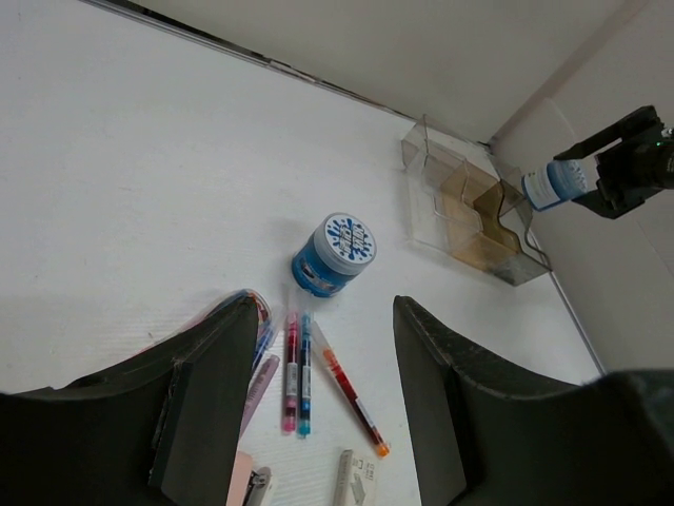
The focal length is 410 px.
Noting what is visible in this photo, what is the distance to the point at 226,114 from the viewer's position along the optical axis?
52.1 centimetres

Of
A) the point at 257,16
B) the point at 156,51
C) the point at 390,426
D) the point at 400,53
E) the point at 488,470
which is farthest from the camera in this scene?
the point at 400,53

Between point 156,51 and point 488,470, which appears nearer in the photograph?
point 488,470

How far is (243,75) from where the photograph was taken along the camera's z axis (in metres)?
0.586

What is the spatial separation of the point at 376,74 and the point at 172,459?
759 mm

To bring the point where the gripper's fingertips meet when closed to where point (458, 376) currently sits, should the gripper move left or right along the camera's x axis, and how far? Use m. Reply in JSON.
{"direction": "right", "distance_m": 0.027}

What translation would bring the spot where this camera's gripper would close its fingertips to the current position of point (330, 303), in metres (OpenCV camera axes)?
(-0.004, 0.031, 0.296)

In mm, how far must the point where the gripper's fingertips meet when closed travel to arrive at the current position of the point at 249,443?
229

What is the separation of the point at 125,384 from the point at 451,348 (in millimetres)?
66

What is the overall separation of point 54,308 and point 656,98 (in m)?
0.905

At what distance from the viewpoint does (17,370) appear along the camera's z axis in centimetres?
27.2

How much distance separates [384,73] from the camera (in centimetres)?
73.5

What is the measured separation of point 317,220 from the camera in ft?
1.654

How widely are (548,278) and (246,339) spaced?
741 mm

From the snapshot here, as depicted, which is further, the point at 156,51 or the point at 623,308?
the point at 623,308

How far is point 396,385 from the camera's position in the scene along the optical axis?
0.435 m

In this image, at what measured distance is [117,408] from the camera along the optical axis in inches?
2.23

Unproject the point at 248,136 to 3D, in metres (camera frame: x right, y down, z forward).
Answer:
(-0.116, -0.155, 0.521)

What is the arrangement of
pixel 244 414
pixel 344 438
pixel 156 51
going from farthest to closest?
pixel 156 51 > pixel 344 438 > pixel 244 414

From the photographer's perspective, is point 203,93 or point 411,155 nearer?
point 203,93

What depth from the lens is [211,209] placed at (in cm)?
42.7

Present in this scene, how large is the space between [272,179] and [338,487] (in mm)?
337

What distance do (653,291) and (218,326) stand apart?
0.801 metres

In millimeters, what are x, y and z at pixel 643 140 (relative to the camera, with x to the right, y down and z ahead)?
(361, -140, 483)

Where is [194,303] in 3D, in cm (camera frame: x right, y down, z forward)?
(-12.8, 3.9, 36.3)

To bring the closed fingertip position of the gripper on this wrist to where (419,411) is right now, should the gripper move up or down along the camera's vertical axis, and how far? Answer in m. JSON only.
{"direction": "down", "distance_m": 0.021}

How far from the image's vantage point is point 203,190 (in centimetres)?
43.6
